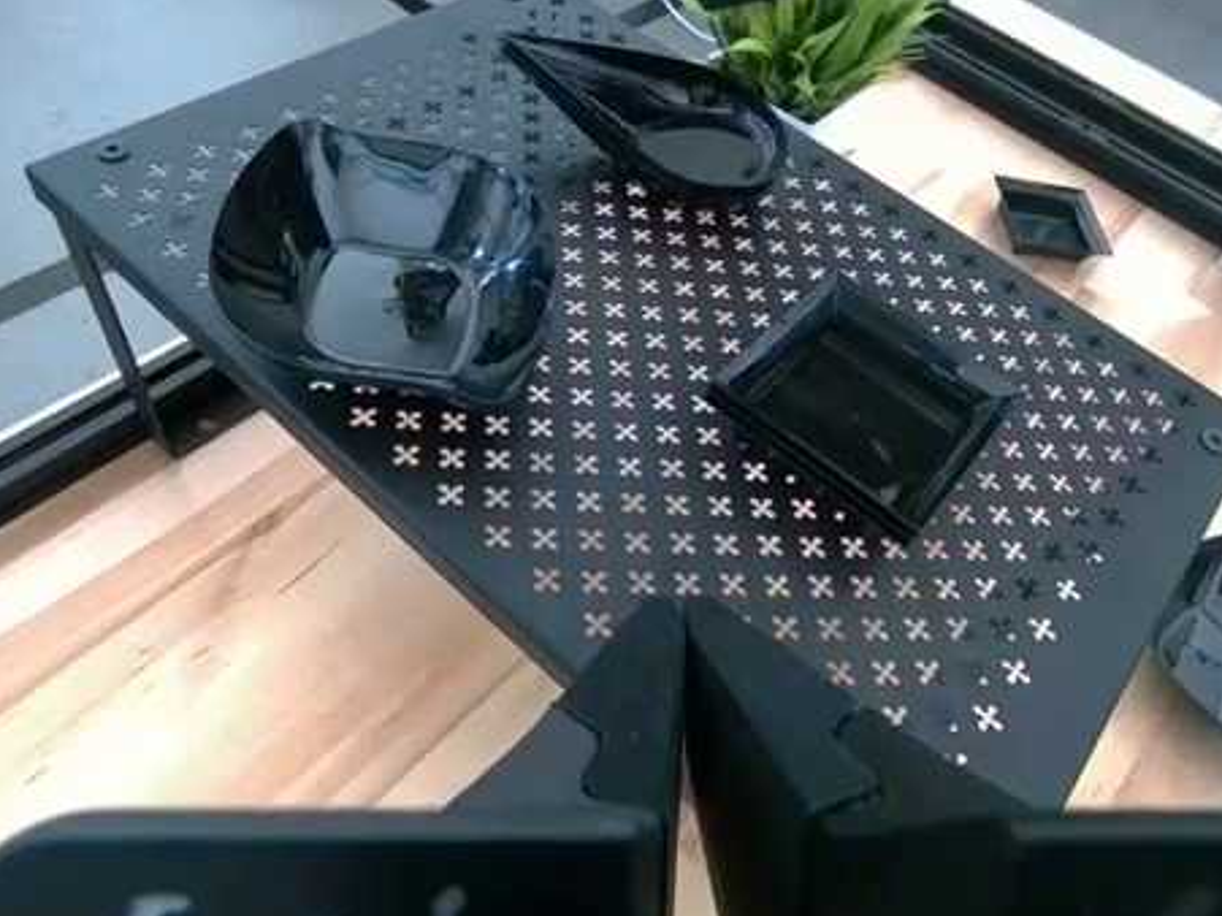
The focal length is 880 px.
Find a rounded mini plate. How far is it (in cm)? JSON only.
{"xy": [386, 247], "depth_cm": 24.8}
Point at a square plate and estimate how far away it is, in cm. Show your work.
Location: (849, 391)
Edges: (771, 332), (963, 468)
Span in the image = √((963 - 771)² + (468 - 332)²) = 235 px
Actual span ≈ 6.1 cm
Distance = focal length · actual span / span in the image = 880 · 6.1 / 235 = 22.8 cm
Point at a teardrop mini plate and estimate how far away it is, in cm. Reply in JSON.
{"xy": [667, 115], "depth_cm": 28.7}
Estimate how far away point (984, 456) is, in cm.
24.9
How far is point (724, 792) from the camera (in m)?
0.081
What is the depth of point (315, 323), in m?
0.230
